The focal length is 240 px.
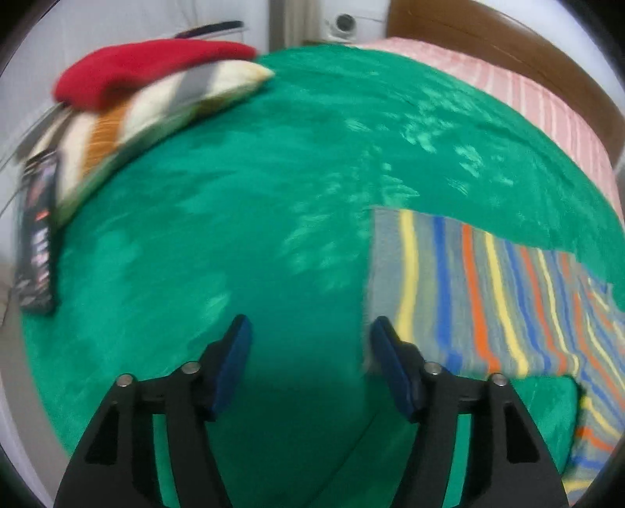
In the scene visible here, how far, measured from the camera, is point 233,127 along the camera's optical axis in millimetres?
197

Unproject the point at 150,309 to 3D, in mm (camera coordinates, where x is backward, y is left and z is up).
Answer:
(-102, 81, -26)

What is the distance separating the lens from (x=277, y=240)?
0.423ft

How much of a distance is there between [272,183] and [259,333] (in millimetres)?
97

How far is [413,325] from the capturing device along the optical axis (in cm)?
10.5

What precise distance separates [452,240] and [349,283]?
0.251 ft

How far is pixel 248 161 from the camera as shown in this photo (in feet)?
0.546

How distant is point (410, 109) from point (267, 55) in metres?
0.395

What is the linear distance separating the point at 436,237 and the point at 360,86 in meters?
0.287

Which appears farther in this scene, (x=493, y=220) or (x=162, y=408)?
(x=493, y=220)

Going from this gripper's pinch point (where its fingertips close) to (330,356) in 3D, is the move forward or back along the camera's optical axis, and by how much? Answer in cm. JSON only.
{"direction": "back", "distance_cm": 3.2}

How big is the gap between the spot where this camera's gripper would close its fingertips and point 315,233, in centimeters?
4.9

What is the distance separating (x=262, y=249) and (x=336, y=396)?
80 mm

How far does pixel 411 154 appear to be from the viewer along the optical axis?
0.185 metres

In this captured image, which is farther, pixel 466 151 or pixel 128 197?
pixel 466 151

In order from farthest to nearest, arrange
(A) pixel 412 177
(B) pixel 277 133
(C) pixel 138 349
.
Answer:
(B) pixel 277 133, (A) pixel 412 177, (C) pixel 138 349

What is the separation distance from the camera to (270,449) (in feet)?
0.245

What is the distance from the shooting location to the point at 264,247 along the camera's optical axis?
0.126m

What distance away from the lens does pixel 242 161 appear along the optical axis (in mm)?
167

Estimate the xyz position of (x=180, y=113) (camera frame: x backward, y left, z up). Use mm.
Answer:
(-186, 130, 146)

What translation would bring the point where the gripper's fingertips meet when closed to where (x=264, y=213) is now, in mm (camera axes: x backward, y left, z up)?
(-8, 26, 61)

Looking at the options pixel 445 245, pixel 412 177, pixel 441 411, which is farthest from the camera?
pixel 412 177

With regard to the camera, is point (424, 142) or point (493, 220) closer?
point (493, 220)

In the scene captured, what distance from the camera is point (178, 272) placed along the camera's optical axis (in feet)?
0.377

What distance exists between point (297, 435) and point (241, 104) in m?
0.301

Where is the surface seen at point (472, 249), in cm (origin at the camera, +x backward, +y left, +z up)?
(-13.2, -10.6, 0.6)

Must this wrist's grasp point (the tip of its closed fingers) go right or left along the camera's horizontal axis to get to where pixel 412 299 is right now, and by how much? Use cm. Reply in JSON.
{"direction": "right", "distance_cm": 5.2}
